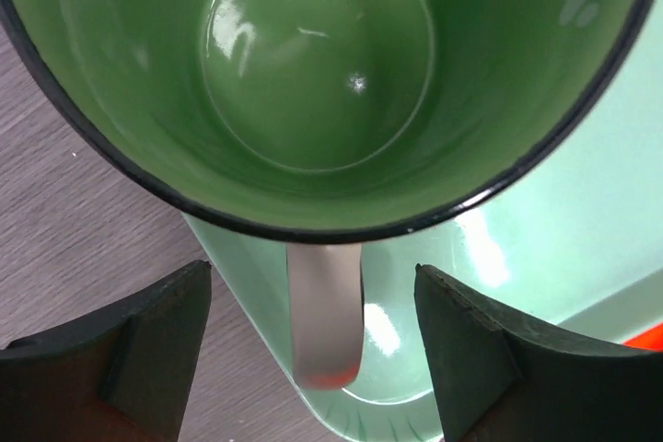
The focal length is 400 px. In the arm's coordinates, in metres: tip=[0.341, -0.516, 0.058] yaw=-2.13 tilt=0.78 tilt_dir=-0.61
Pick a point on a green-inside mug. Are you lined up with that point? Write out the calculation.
Green-inside mug: at (325, 122)
Going straight down, the gripper lands at: (311, 271)
Error right in the picture ≈ 0.006 m
Error up in the picture ≈ 0.057 m
Picture right, in the arm's axes = (cos(yaw), sin(yaw)) = (cos(-2.13), sin(-2.13)) = (-0.531, -0.848)
Picture up, in the arm's axes = (-sin(yaw), cos(yaw)) = (0.848, -0.531)
Move = error right × picture right + error up × picture up = 0.006 × (-0.531, -0.848) + 0.057 × (0.848, -0.531) = (0.045, -0.035) m
New position = tip + move = (0.341, -0.516) + (0.045, -0.035) = (0.386, -0.551) m
Length of the move = √(0.045² + (-0.035)²) = 0.057 m
Lined up (within 0.02 m)? 0.057 ≥ 0.02, so no
